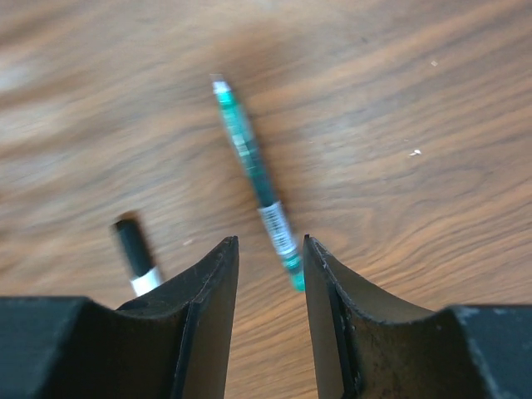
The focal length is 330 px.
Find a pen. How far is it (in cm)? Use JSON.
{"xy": [241, 135], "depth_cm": 14.9}
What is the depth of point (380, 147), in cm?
16.2
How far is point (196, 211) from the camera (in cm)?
17.1
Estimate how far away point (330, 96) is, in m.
0.150
